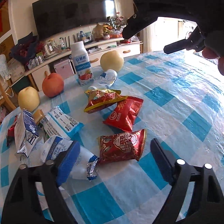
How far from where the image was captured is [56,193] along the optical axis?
4.2 cm

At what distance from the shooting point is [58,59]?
44.69 inches

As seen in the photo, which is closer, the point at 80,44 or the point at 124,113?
the point at 124,113

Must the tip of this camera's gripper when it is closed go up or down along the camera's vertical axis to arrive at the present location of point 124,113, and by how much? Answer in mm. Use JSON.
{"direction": "up", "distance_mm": 33}

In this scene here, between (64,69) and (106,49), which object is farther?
(106,49)

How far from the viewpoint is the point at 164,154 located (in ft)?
0.26

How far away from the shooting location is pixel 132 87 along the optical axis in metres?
0.27

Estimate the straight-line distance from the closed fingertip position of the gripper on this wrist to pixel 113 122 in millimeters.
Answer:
50

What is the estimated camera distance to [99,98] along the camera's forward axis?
7.10 inches

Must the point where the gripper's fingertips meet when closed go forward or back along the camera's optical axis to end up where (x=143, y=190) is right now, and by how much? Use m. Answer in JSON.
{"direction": "back", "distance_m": 0.026}

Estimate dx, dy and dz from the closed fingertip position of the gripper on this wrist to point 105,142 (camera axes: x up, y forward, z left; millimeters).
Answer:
(-9, 21, 13)

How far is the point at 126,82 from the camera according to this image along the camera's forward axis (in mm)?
288

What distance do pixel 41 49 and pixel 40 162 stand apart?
1.52 meters

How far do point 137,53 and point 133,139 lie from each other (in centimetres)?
176.8

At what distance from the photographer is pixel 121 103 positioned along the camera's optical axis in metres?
0.19

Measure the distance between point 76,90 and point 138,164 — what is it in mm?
262

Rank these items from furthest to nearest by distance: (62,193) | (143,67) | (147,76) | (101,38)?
(101,38) → (143,67) → (147,76) → (62,193)

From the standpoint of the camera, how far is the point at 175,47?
0.443 ft

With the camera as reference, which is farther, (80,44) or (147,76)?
(147,76)

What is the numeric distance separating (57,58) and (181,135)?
1.39 m

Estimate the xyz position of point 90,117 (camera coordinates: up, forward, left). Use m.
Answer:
(-0.010, 0.214, 0.044)

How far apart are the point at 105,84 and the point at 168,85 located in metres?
0.17

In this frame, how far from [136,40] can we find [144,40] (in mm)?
150

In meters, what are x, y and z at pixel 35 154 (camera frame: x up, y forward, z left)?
(-0.076, 0.140, 0.138)

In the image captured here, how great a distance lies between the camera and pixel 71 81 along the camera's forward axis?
0.35m

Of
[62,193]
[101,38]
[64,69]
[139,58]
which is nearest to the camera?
[62,193]

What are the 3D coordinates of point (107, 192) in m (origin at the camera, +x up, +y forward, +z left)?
(-0.106, 0.110, 0.007)
